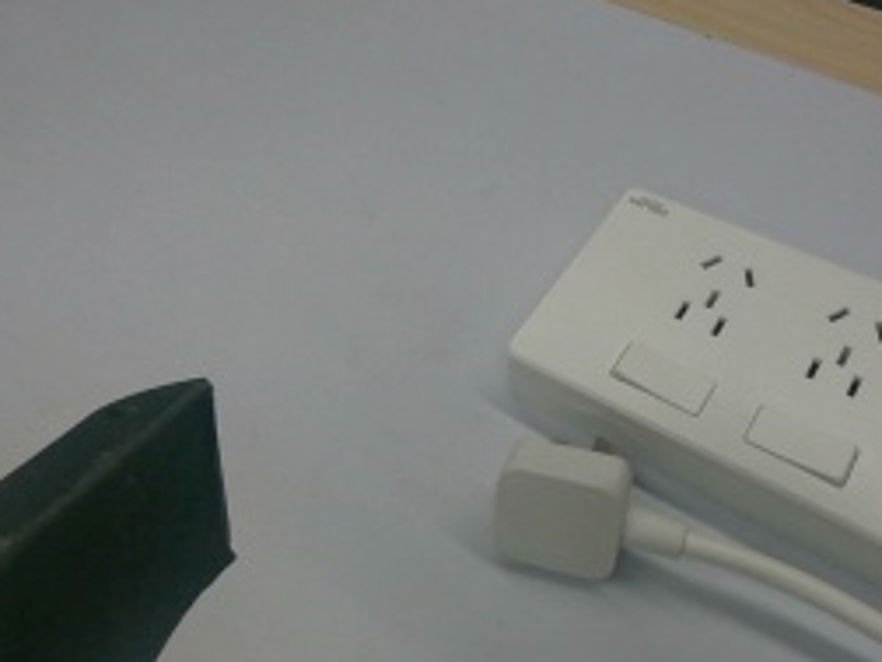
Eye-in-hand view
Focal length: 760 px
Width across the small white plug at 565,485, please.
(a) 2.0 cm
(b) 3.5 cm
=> (b)
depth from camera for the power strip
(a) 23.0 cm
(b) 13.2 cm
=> (a)
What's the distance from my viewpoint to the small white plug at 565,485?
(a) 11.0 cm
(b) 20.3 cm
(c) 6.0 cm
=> (b)
